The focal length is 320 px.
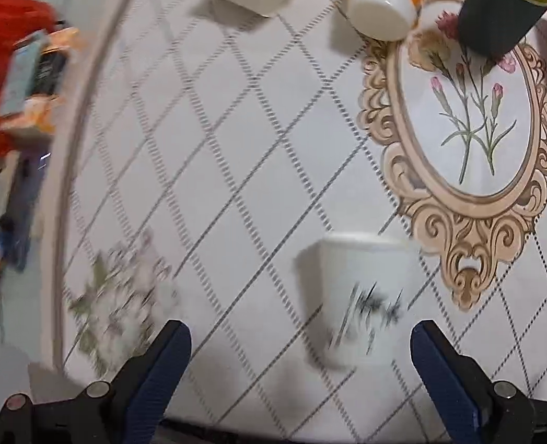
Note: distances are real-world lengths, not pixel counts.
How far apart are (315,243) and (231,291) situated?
0.082 metres

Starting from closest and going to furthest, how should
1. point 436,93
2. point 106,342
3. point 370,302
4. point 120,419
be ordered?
point 120,419, point 370,302, point 436,93, point 106,342

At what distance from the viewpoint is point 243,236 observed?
10.66 inches

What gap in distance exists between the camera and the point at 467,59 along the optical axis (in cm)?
24.6

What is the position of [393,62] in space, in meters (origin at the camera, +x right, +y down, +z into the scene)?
(0.110, -0.152, 0.260)

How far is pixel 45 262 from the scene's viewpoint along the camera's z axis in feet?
1.028

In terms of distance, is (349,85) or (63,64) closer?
(349,85)

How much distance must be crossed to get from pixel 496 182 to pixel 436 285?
11.0cm

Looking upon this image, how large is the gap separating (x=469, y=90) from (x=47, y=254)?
0.487 meters

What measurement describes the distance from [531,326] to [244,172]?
0.304 meters

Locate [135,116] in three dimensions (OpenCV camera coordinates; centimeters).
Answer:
(-14.7, -11.1, 30.4)

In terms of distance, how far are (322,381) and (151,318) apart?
168 millimetres

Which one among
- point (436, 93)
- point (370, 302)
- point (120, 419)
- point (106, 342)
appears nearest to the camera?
point (120, 419)

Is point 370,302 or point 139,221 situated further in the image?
point 139,221

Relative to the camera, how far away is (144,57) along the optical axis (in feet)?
1.022

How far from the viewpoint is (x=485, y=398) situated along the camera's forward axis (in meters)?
0.060

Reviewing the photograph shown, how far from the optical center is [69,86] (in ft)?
1.030

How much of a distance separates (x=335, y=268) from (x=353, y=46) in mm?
215

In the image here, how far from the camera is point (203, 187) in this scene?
28.1 centimetres

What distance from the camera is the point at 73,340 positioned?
11.71 inches

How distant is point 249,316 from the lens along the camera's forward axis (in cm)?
26.3

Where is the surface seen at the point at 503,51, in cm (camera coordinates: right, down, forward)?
(22.0, -17.2, 22.1)

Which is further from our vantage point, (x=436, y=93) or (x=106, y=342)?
(x=106, y=342)
